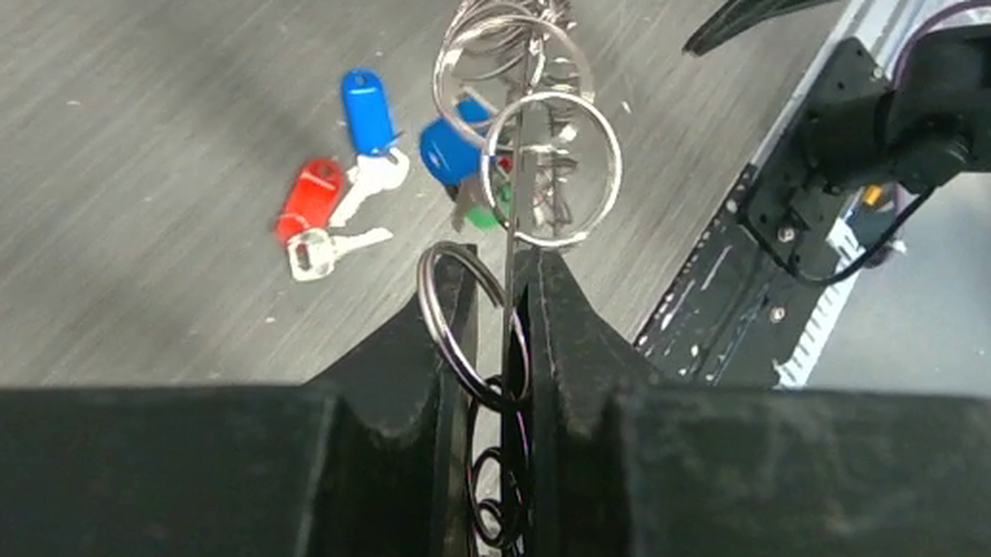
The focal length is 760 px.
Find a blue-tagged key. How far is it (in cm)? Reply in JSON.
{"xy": [365, 104], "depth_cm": 39.3}
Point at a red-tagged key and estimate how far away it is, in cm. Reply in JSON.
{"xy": [310, 204], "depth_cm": 37.3}
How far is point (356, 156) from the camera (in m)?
0.390
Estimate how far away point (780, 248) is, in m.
0.516
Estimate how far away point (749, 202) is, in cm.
51.2
